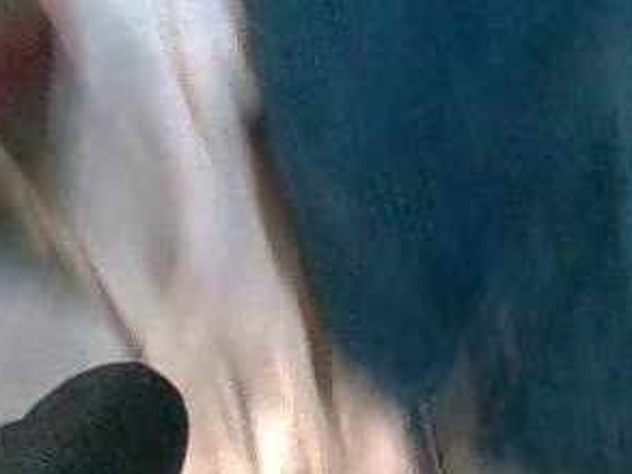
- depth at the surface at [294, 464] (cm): 25.0
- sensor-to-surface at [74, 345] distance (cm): 28.9
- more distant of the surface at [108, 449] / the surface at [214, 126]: surface at [214, 126]
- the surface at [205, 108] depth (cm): 27.7
